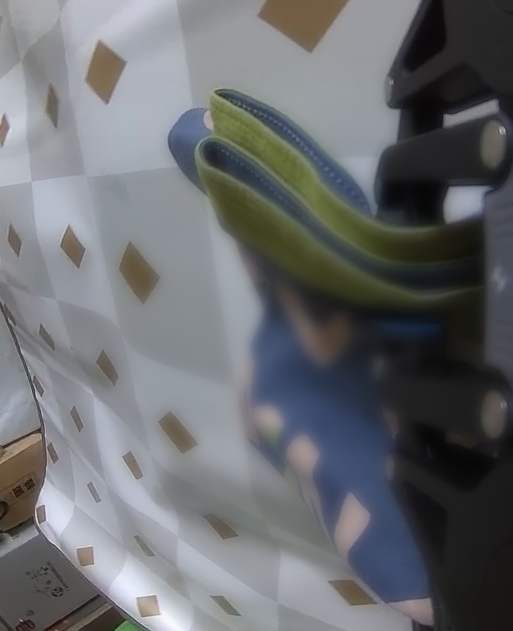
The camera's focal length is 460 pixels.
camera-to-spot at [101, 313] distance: 21.1 inches
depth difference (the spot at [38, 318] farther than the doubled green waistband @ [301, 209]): 22.3 inches
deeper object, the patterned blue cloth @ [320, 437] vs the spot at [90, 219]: the spot at [90, 219]
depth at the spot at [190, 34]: 9.8 inches
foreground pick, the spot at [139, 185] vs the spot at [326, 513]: the spot at [326, 513]
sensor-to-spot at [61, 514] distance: 35.3 inches
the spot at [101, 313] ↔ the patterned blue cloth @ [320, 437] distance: 16.0 inches
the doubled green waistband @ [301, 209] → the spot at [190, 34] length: 8.1 inches
